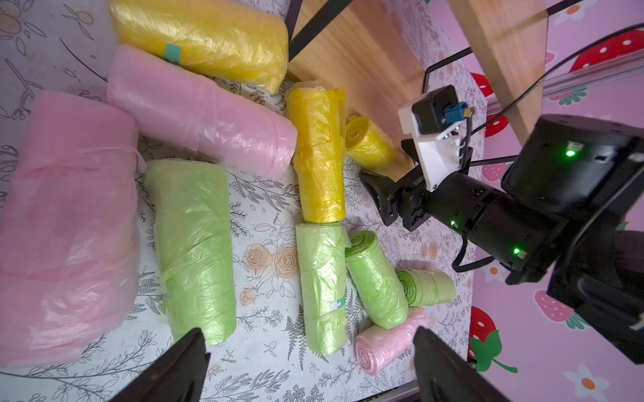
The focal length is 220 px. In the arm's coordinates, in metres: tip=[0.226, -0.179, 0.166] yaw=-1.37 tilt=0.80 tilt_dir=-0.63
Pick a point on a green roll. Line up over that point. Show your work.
Green roll: at (195, 250)
Where the gripper would land: (229, 278)
Gap right in the image ≈ -0.027 m
Gap up in the image ≈ 0.025 m
Image right, in the arm's axes = (cos(yaw), sin(yaw)) = (cos(-1.37), sin(-1.37)) = (0.199, -0.980)
Image up, in the arm's axes = (-sin(yaw), cos(yaw)) = (0.980, 0.199)
Move = gap right · image right + gap up · image up = -0.027 · (0.199, -0.980) + 0.025 · (0.980, 0.199) = (0.019, 0.031) m
New position = tip + move = (0.226, -0.179) + (0.019, 0.031) = (0.245, -0.148) m
Distance to move = √(0.019² + 0.031²) = 0.036 m
Lined up before the move (within 0.02 m)? 0.036 ≥ 0.02, so no
